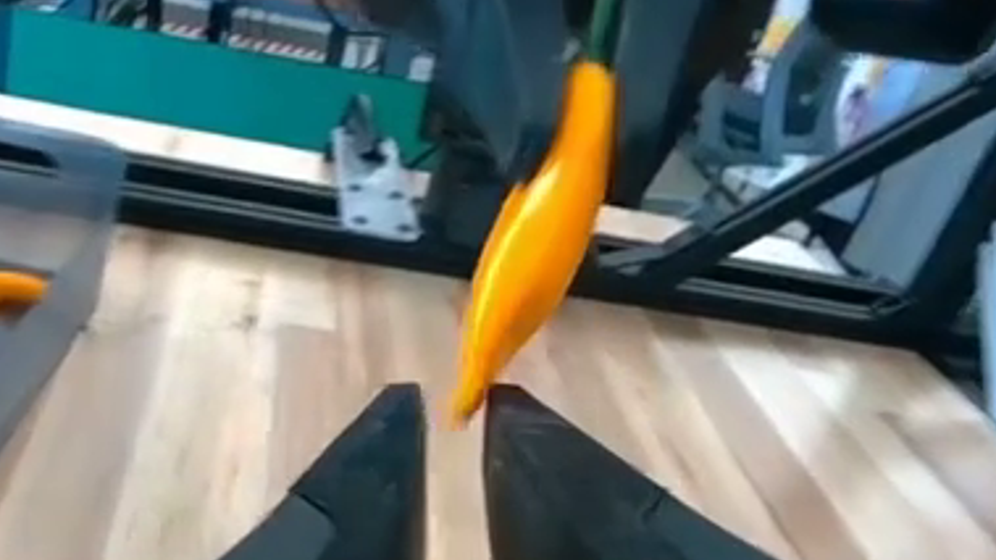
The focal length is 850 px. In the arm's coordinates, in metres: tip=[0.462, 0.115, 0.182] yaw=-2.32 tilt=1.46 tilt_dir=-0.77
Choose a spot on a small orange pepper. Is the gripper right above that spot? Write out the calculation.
Small orange pepper: at (532, 232)
Spot straight below the gripper: (462, 429)
Error right in the picture ≈ 0.005 m
Error up in the picture ≈ 0.008 m
Picture right, in the arm's axes = (cos(yaw), sin(yaw)) = (cos(-2.32), sin(-2.32)) = (-0.681, -0.732)
Picture up, in the arm's axes = (-sin(yaw), cos(yaw)) = (0.732, -0.681)
Move = error right · picture right + error up · picture up = 0.005 · (-0.681, -0.732) + 0.008 · (0.732, -0.681) = (0.002, -0.009) m
New position = tip + move = (0.462, 0.115) + (0.002, -0.009) = (0.464, 0.106) m
Length of the move = √(0.002² + (-0.009)²) = 0.009 m
Lined up (within 0.02 m)? 0.009 < 0.02, so yes
